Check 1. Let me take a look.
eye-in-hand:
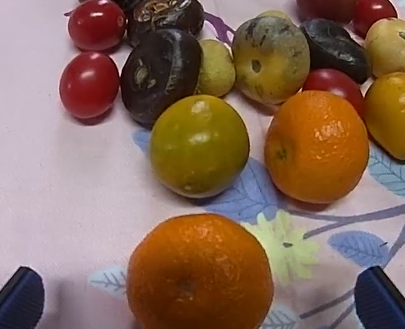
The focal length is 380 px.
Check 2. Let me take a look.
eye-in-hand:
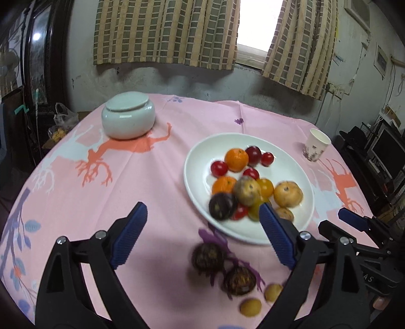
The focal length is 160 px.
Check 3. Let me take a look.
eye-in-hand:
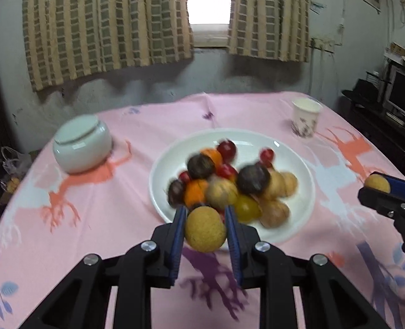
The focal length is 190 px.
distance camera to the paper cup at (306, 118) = 0.361 m.
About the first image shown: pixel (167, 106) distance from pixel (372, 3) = 0.157 m.
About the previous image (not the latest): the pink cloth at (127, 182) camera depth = 0.243 m.
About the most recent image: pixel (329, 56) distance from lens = 0.904 m.
